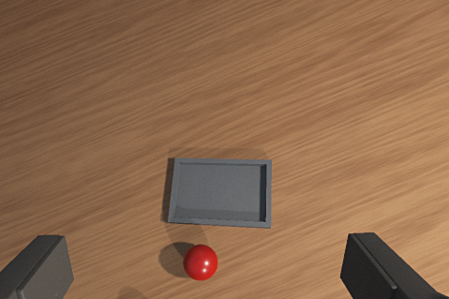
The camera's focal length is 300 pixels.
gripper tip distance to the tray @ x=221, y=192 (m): 0.291
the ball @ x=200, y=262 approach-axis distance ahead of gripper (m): 0.185
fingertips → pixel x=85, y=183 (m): 0.374
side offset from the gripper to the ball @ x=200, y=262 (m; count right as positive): -0.008
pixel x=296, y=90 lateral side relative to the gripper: right
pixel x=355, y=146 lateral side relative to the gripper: right
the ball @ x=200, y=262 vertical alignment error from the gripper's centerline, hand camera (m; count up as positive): -0.148
